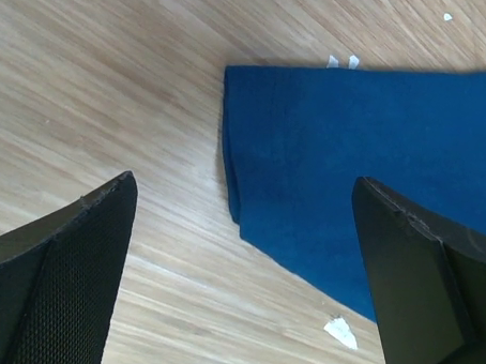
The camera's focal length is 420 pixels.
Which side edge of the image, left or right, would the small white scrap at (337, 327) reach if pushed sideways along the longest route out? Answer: left
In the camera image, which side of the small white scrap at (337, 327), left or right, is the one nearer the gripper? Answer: left
